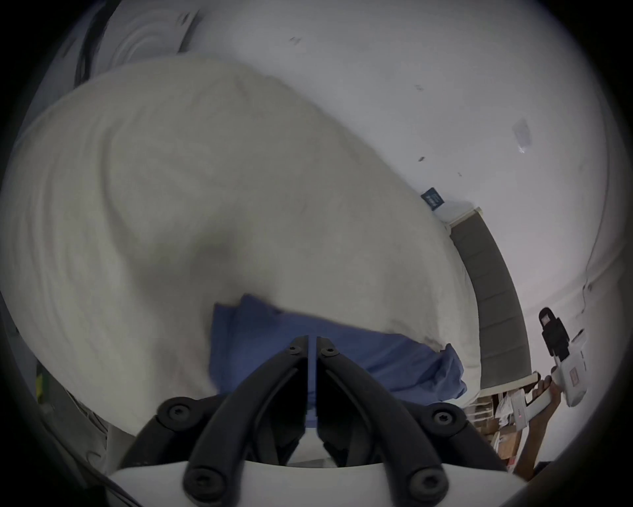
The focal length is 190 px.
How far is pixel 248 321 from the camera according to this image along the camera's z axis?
181 mm

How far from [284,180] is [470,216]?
55.46 inches

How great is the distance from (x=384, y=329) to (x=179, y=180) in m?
0.402

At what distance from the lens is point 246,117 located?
33.8 cm

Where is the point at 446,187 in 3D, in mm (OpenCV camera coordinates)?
(893, -458, 1046)

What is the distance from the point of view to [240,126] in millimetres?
313

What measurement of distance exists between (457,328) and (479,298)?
450 mm

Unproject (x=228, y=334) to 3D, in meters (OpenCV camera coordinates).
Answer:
(-0.089, 0.080, 0.164)

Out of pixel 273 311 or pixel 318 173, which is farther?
pixel 318 173

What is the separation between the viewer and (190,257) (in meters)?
0.173

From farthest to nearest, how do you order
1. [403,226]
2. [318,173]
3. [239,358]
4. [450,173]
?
[450,173], [403,226], [318,173], [239,358]

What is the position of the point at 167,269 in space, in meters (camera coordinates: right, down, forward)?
(-0.152, 0.015, 0.152)

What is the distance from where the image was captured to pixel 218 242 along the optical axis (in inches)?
7.87

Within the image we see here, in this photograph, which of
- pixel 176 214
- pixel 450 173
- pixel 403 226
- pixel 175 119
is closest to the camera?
pixel 176 214

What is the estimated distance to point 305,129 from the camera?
1.571 ft

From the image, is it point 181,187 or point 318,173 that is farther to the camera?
point 318,173

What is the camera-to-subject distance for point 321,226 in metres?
0.319

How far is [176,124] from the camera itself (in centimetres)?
21.6

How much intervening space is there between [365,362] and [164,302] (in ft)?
0.878

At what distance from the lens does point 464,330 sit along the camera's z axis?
60.4 centimetres

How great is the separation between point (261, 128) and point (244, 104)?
0.127m

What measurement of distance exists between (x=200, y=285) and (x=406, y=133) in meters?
1.164

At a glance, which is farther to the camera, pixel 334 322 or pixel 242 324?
pixel 334 322
